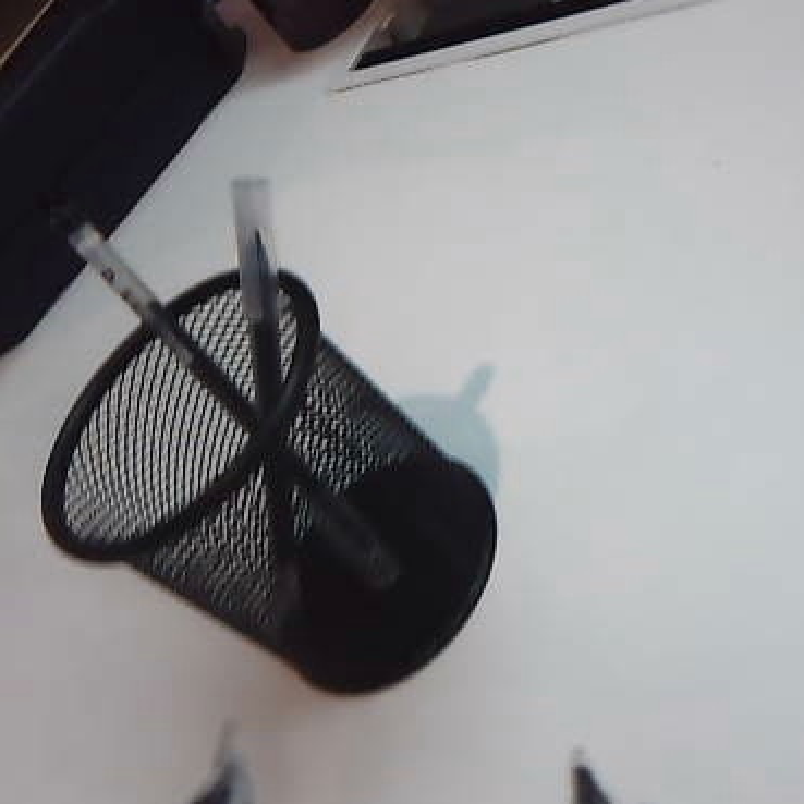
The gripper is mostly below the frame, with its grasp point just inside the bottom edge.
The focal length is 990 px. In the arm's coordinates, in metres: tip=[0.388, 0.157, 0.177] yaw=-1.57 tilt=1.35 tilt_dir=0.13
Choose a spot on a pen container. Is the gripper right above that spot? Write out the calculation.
Pen container: at (160, 482)
Spot straight below the gripper: below the picture
Offset right in the picture ~ -0.150 m
Offset up in the picture ~ 0.146 m
Picture right, in the arm's axes = (cos(yaw), sin(yaw)) = (cos(-1.57), sin(-1.57)) = (0.001, -1.000)
Picture up, in the arm's axes = (-sin(yaw), cos(yaw)) = (1.000, 0.001)
Move = offset right * picture right + offset up * picture up = -0.150 * (0.001, -1.000) + 0.146 * (1.000, 0.001) = (0.146, 0.150) m
Goal = tip + move = (0.388, 0.157) + (0.146, 0.150) = (0.534, 0.307) m
Length of the move = sqrt(0.146**2 + 0.150**2) = 0.209 m
Lined up (within 0.02 m)? 0.209 >= 0.02, so no
